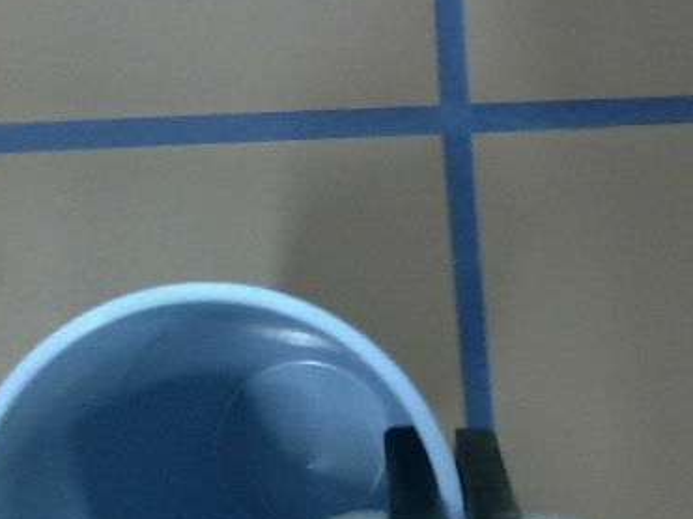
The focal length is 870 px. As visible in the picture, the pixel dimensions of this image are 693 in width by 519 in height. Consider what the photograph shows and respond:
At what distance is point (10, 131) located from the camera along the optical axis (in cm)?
29.4

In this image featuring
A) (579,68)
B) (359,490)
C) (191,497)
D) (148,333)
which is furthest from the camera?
(579,68)

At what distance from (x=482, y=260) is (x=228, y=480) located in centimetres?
11.3

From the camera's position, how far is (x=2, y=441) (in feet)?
0.521

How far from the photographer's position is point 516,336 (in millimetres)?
292

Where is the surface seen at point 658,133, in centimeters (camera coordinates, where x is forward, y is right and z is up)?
(29.1, 10.5, 4.3)

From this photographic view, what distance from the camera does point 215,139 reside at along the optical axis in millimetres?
292

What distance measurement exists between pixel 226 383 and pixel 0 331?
0.354 feet

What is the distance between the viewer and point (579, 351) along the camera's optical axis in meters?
0.292

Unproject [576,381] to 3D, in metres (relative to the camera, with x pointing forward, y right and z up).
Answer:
(0.292, 0.078, -0.041)

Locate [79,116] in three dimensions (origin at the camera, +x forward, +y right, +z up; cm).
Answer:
(29.3, -8.8, 4.7)

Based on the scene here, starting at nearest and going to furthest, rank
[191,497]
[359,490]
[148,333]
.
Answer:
[148,333] → [191,497] → [359,490]

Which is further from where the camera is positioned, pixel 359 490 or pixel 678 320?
pixel 678 320

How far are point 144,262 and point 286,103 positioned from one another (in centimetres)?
7.1

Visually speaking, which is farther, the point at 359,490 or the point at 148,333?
the point at 359,490

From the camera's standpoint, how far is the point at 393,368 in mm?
156

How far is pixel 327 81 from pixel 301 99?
1.1cm

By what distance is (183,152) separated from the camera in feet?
0.960

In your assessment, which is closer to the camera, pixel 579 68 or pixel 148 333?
pixel 148 333

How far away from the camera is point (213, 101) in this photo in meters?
0.292

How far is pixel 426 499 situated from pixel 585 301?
0.569 feet

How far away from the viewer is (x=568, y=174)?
291mm

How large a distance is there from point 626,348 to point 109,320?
0.193m
